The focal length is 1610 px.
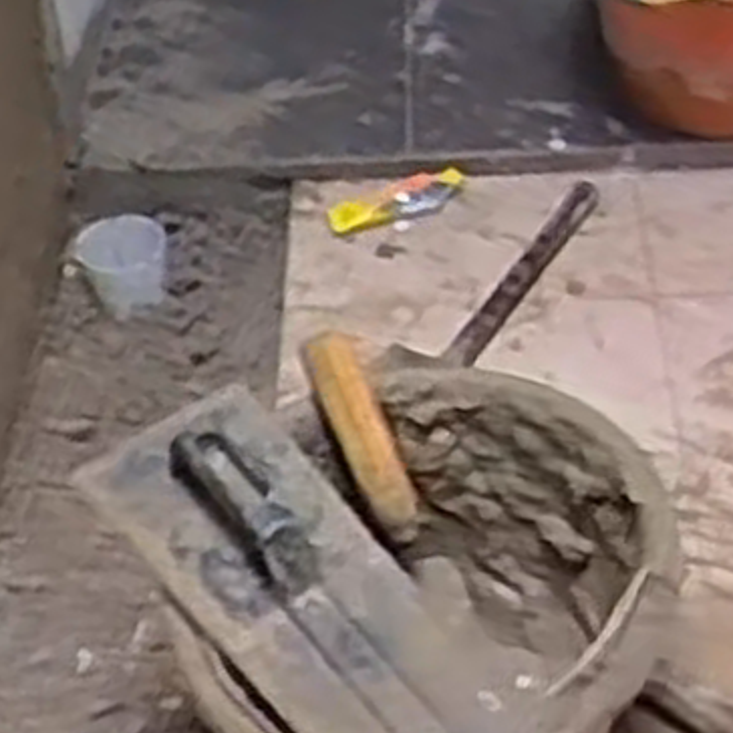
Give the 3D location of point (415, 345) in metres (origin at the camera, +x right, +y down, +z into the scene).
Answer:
(0.039, -0.017, 1.267)

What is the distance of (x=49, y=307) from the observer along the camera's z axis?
1.34 meters

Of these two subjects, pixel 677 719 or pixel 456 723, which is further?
pixel 677 719

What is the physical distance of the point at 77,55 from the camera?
4.891 feet

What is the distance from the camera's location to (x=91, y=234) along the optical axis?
4.526 ft

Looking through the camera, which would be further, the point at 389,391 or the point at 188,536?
the point at 389,391

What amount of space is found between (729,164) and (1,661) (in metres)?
0.74

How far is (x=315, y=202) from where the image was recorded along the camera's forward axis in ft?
4.56

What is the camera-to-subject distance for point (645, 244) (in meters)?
1.34

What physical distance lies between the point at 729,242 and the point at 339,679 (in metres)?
0.67

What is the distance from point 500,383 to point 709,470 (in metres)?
0.26

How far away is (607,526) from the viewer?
0.94 m

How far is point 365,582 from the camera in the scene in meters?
0.84

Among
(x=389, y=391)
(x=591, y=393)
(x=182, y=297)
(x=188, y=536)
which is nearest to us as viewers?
(x=188, y=536)

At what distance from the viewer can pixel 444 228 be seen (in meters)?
1.37

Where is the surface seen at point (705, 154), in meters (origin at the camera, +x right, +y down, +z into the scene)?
(0.299, -0.187, 1.405)

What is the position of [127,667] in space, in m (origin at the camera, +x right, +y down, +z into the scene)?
(-0.164, 0.206, 1.141)

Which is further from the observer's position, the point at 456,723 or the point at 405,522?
the point at 405,522

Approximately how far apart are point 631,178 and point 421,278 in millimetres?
219

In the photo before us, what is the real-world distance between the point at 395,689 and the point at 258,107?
30.63 inches

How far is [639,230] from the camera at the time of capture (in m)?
1.35

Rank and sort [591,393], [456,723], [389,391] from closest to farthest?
1. [456,723]
2. [389,391]
3. [591,393]

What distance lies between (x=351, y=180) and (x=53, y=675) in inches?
19.77
